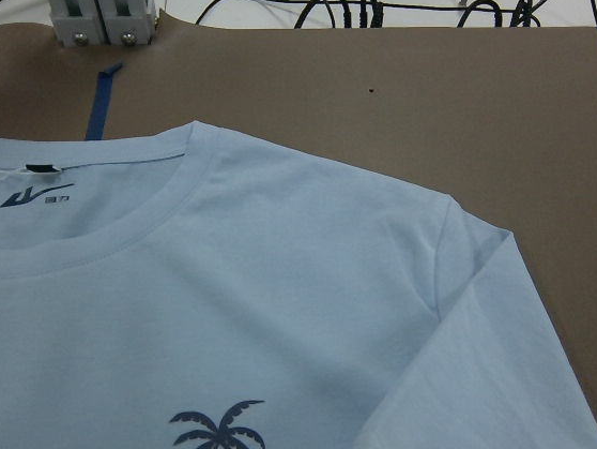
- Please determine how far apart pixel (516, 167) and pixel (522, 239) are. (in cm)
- 5.8 centimetres.
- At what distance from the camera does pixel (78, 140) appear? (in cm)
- 31.0 centimetres.
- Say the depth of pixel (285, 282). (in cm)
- 25.8 centimetres.
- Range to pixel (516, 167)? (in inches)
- 12.6 inches.
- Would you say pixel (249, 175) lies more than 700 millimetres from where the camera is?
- No.
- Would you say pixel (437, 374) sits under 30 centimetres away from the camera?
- Yes.
